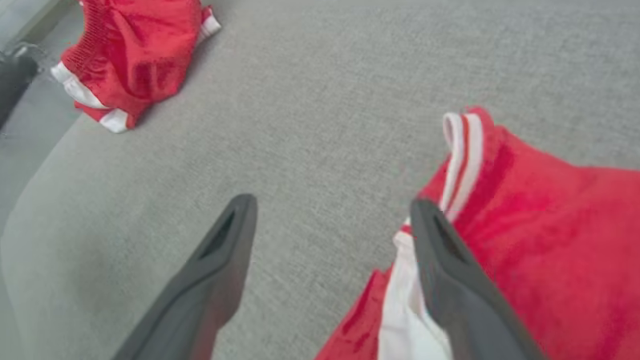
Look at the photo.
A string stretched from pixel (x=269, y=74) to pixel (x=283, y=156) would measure 89 millimetres.
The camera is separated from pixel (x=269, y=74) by 293 millimetres.
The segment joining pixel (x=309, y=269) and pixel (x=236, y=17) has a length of 291 millimetres.
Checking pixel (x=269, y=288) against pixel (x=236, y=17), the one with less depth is pixel (x=269, y=288).
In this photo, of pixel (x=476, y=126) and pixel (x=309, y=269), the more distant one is pixel (x=309, y=269).
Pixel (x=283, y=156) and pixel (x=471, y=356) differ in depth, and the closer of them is pixel (x=471, y=356).
